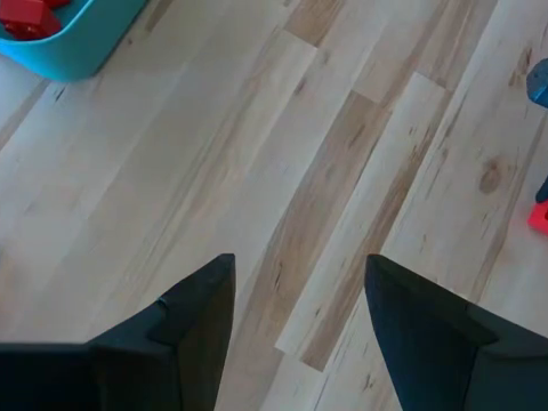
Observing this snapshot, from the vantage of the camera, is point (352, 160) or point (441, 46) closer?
point (352, 160)

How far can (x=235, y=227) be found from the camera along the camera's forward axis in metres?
0.299

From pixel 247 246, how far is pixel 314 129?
0.116m

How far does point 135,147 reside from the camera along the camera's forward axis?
0.301 metres

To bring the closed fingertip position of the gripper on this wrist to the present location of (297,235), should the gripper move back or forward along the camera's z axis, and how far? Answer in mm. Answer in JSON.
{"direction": "forward", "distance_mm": 194}

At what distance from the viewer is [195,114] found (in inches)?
12.27

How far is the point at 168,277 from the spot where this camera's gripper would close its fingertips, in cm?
20.2

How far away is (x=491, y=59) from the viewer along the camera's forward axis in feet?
1.167

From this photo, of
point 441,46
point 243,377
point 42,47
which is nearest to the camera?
point 42,47

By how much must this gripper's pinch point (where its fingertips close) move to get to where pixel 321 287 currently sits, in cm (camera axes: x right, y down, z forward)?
(2.8, 4.6, 18.9)

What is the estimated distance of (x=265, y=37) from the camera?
1.088ft

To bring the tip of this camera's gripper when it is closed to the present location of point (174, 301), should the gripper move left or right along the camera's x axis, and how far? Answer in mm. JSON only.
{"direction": "left", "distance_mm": 30}

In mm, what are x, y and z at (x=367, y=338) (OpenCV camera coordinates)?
(75, 107, 295)

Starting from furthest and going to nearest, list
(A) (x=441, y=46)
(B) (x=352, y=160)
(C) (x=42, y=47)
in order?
(A) (x=441, y=46) > (B) (x=352, y=160) > (C) (x=42, y=47)

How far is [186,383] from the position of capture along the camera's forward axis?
64mm

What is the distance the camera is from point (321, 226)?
1.008 feet

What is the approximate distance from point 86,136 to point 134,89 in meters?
0.055

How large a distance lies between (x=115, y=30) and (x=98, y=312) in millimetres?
220

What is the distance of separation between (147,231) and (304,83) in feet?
0.602

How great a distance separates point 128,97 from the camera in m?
0.308

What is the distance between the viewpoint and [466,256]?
1.043 ft

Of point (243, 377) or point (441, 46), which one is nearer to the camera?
point (243, 377)

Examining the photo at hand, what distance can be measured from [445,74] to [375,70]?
6.9 cm

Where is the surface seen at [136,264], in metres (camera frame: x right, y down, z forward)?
(-0.106, 0.046, 0.285)

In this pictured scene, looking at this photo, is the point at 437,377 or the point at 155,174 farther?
the point at 155,174

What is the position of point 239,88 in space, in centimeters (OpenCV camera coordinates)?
(-3.0, -10.1, 32.0)

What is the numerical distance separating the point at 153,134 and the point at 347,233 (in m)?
0.181
